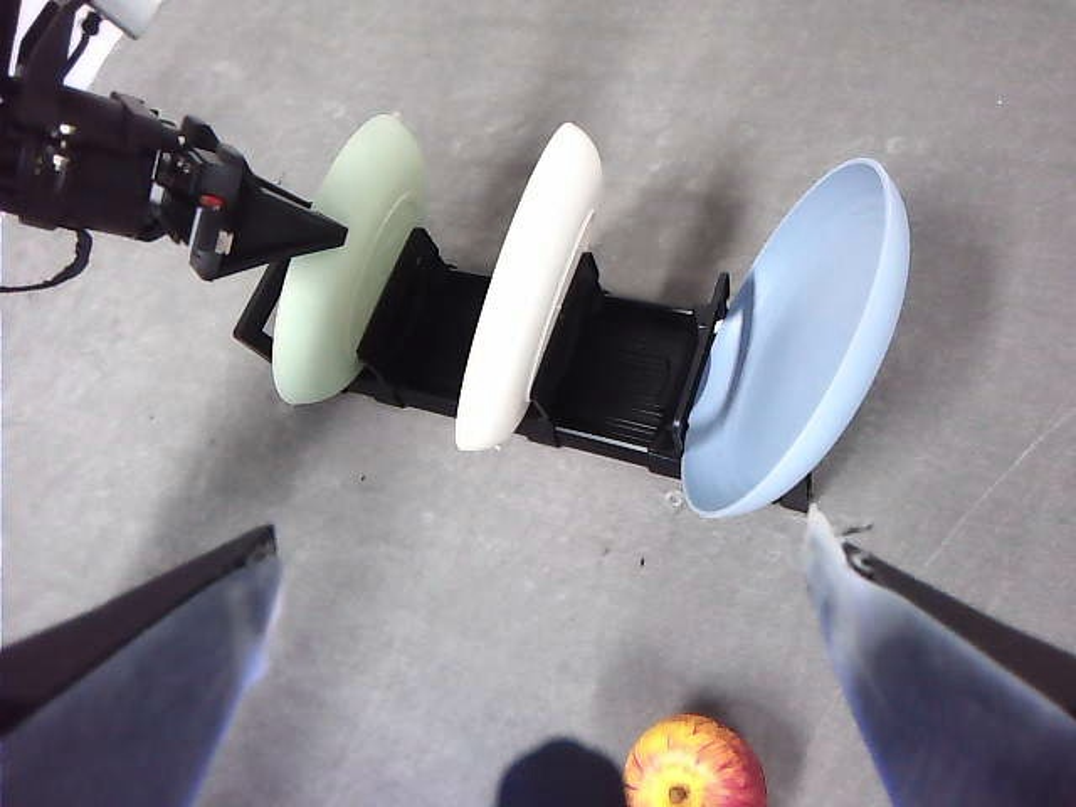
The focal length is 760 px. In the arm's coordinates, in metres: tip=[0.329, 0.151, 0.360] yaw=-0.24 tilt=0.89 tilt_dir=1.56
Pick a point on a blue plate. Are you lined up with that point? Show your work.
Blue plate: pixel (804, 335)
Going straight down, the gripper lands at: (697, 718)
Offset right in the picture ~ 0.076 m
Offset up in the picture ~ 0.187 m
Picture right, in the arm's axes = (cos(yaw), sin(yaw)) = (cos(-0.24), sin(-0.24)) = (0.971, -0.238)
Picture up, in the arm's axes = (-sin(yaw), cos(yaw)) = (0.238, 0.971)
Move = offset right * picture right + offset up * picture up = 0.076 * (0.971, -0.238) + 0.187 * (0.238, 0.971) = (0.118, 0.163) m
New position = tip + move = (0.329, 0.151) + (0.118, 0.163) = (0.447, 0.314) m
Distance to move = sqrt(0.118**2 + 0.163**2) = 0.201 m
Lined up (within 0.02 m)? 0.201 >= 0.02, so no
